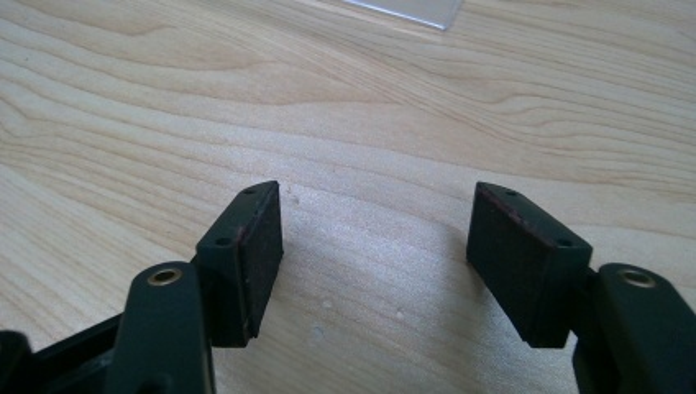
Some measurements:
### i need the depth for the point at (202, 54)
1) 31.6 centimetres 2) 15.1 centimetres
2

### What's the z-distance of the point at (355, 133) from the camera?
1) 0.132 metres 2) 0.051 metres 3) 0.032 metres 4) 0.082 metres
1

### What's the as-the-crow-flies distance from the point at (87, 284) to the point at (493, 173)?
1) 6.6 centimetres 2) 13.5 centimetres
2

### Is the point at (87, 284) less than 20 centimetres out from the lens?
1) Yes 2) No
1

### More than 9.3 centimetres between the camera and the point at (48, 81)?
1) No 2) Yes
2

